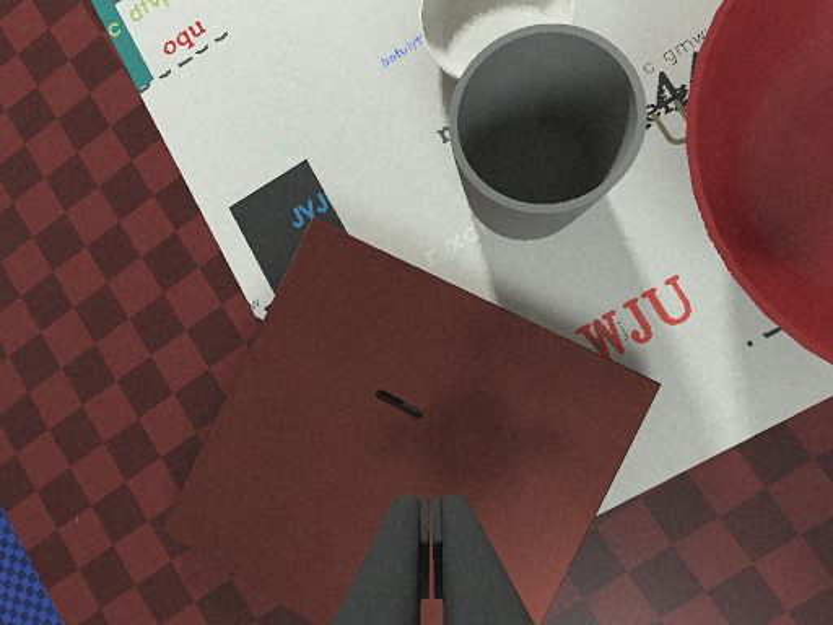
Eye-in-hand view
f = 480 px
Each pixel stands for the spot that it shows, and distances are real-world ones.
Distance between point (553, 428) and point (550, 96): 5.2 in
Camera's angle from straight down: 8 degrees
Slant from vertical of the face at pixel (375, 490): 90 degrees
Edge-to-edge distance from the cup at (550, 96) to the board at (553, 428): 1.1 in
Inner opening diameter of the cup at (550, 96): 2.2 in
